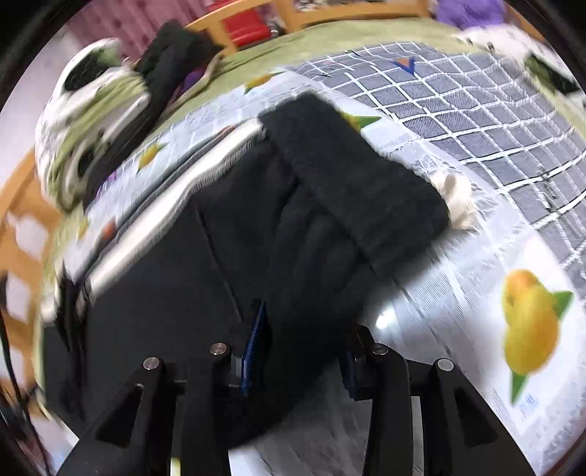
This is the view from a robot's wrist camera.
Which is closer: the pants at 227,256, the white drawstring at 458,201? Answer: white drawstring
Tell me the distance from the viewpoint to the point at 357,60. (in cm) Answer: 28.6
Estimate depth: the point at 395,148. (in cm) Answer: 16.3
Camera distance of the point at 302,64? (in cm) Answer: 32.9
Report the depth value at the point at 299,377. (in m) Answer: 0.112
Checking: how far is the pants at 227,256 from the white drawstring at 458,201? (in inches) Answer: 6.3
